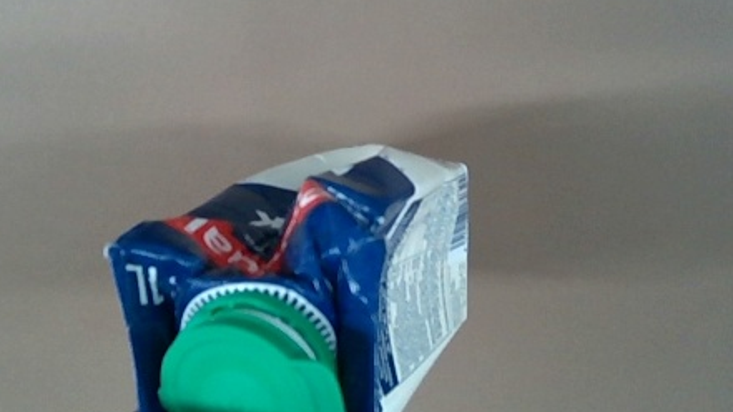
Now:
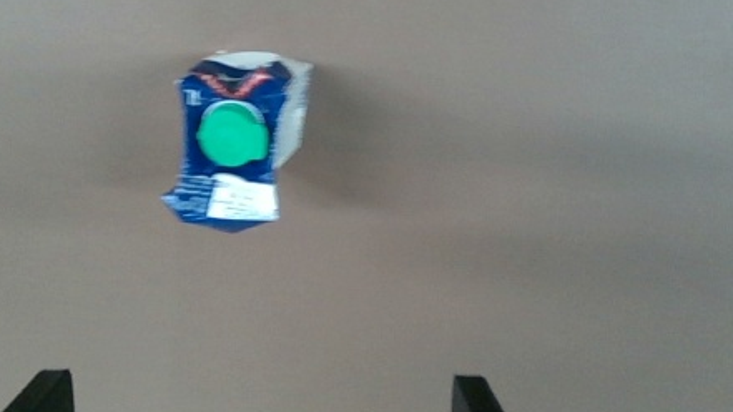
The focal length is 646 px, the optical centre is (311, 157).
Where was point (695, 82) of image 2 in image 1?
out of view
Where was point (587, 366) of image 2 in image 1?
out of view
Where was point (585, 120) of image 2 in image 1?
out of view
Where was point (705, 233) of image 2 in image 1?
out of view
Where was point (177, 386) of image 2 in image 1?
out of view
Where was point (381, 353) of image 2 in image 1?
out of view
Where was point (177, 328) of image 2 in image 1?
out of view
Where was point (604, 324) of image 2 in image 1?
out of view
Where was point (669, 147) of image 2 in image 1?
out of view
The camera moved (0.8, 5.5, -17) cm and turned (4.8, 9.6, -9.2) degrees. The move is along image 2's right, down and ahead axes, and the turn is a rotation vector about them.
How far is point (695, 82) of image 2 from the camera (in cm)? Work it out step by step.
Same point in image 1: out of view, so can't triangulate
Depth ≈ 50.7 cm
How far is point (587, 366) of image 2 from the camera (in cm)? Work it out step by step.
Same point in image 1: out of view, so can't triangulate
Depth ≈ 56.6 cm
